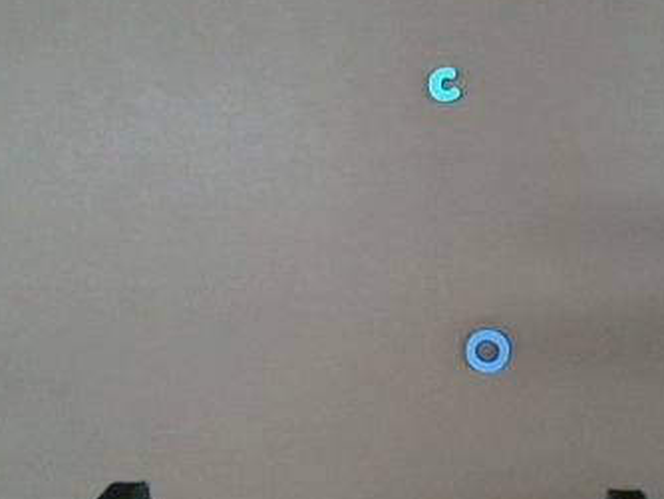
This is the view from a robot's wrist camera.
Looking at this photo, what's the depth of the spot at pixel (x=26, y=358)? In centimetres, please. about 63 centimeters
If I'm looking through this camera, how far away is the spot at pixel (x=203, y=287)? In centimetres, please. about 60 centimeters
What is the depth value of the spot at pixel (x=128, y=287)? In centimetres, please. about 61 centimeters
